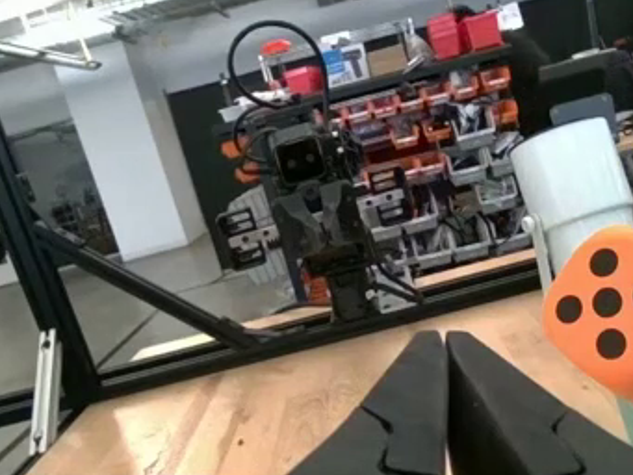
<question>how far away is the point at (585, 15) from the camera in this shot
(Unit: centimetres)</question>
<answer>358.5</answer>
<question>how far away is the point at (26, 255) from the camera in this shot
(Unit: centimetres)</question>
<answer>73.8</answer>
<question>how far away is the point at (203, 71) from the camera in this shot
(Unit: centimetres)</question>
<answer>482.7</answer>
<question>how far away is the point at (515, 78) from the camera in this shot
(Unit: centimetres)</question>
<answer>205.5</answer>
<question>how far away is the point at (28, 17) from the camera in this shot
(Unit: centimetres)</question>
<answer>484.6</answer>
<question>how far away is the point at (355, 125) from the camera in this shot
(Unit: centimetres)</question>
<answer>213.8</answer>
